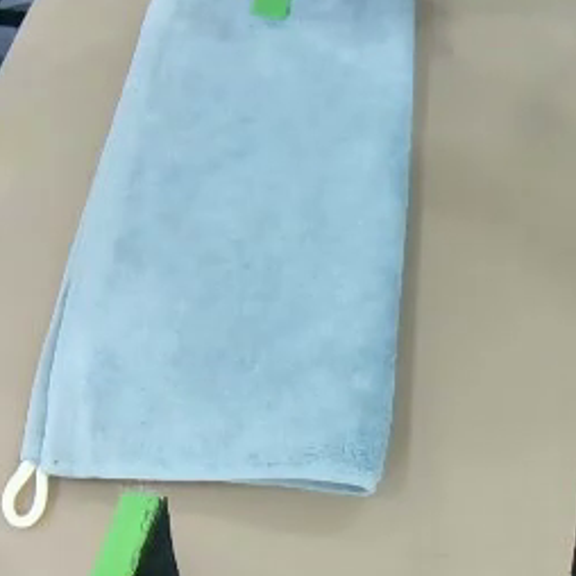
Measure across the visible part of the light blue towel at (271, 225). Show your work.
True size ≈ 17.6 cm
Edge pixels: (85, 212), (404, 235)
Size in pixels = √((404 − 85)² + (235 − 212)²) = 320 px
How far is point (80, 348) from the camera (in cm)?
39.8
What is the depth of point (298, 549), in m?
0.362
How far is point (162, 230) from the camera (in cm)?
43.1
